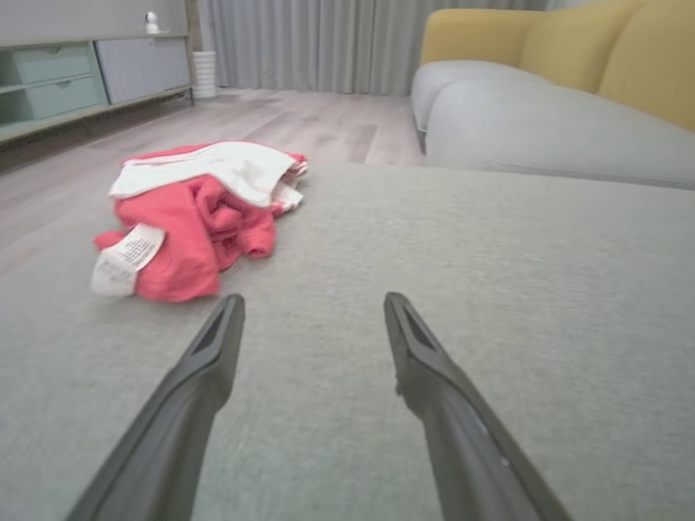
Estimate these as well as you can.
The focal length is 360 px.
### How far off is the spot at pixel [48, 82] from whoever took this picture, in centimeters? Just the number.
150.1

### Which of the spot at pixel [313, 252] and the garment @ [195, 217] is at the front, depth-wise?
garment @ [195, 217]

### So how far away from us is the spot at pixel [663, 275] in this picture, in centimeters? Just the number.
25.1

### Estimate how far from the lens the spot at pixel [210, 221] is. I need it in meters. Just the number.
0.225

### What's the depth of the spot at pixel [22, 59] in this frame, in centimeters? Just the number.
136.5

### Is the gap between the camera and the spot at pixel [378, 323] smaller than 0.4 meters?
yes

